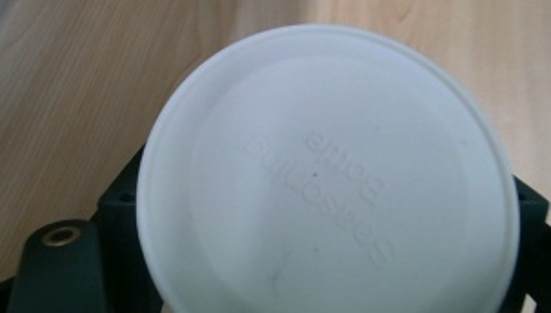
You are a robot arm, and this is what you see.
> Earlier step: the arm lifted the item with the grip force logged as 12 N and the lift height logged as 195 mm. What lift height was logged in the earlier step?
195 mm
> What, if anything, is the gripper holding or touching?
It appears to be holding a round white object that sits between its dark jaws.
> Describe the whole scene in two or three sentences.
A round white lid or container end with raised lettering fills most of the view, seen from close up. Dark gripper parts show on its left and right sides. Behind it is a light brown surface with a wood-grain pattern.
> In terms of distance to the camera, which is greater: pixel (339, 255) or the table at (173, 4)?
The table at (173, 4)
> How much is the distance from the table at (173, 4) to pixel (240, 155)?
21.4 centimetres
